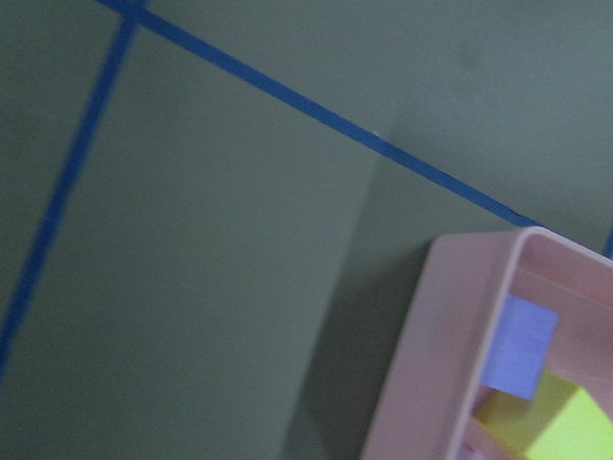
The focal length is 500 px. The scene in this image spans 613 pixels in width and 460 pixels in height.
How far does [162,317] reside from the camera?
32.9 centimetres

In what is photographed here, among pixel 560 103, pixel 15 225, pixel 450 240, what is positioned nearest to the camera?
pixel 15 225

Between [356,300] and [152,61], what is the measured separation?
213 mm

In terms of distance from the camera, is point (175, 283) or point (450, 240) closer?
point (175, 283)

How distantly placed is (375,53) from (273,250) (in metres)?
0.155

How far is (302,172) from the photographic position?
1.150 feet

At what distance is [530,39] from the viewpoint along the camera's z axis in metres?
0.392

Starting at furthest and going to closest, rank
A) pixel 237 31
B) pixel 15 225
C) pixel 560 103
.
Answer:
pixel 560 103
pixel 237 31
pixel 15 225

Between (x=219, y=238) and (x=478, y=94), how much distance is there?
0.727 ft

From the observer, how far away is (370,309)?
37.0cm

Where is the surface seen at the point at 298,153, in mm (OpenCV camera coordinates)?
(-6, -53, 349)

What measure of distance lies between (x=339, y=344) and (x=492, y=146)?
0.625 ft

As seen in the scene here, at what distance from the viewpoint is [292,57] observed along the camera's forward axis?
0.337 m

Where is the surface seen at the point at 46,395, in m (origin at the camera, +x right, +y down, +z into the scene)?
(-0.165, 0.105, 0.312)

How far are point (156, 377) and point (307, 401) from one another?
0.107 m

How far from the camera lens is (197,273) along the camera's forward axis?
0.334 m

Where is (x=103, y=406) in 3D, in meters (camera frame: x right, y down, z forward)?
(-0.132, 0.115, 0.322)

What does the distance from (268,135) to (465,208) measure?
161mm

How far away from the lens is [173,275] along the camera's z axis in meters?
0.330

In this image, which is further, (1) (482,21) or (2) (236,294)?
(1) (482,21)

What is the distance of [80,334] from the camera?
31.6 cm

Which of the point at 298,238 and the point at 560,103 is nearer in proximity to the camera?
the point at 298,238

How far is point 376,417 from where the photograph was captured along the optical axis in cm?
36.9
